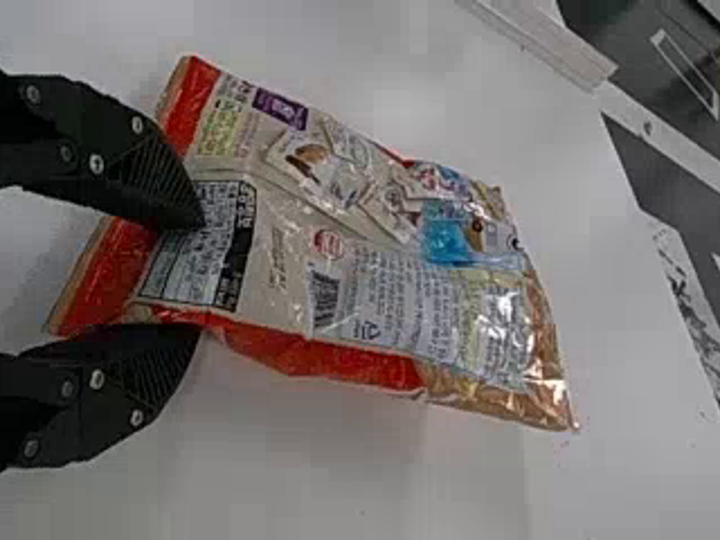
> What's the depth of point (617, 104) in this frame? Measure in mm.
Estimated at 3359 mm.
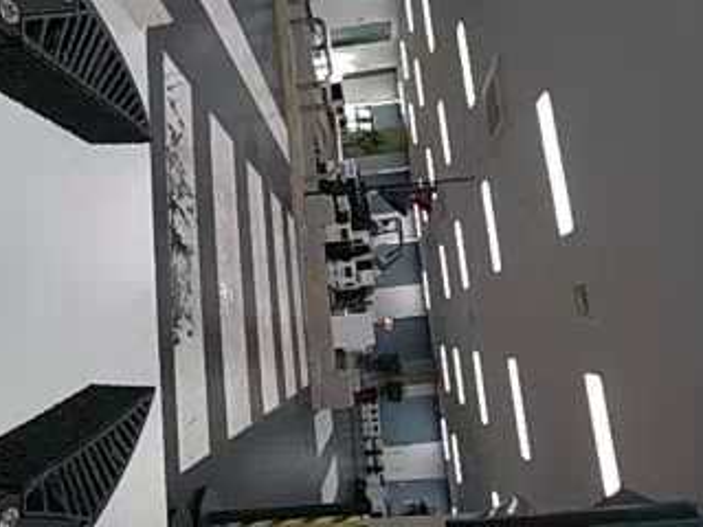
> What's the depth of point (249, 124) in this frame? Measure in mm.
Estimated at 4536 mm.
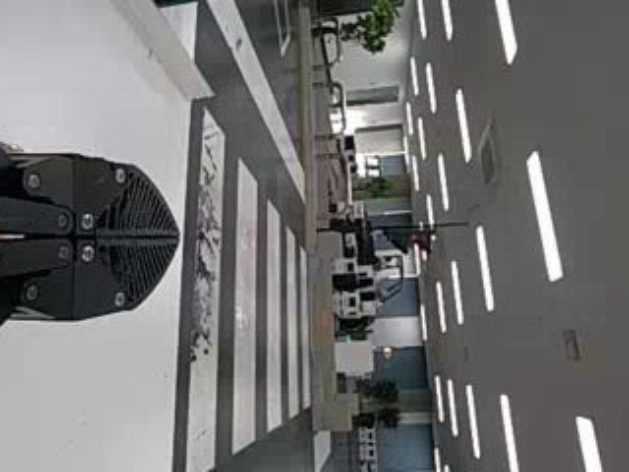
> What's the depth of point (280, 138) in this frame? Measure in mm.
Estimated at 5280 mm.
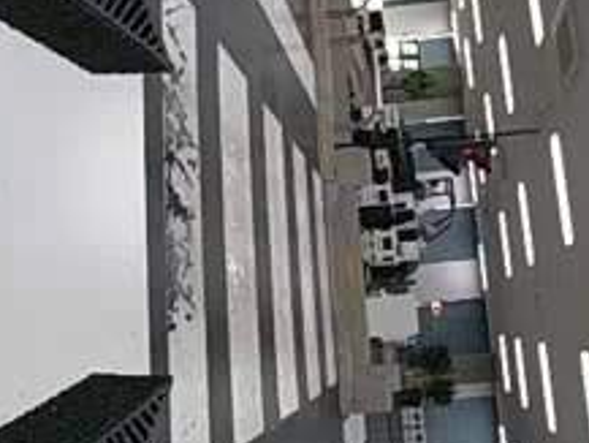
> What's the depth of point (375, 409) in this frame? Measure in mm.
Estimated at 6433 mm.
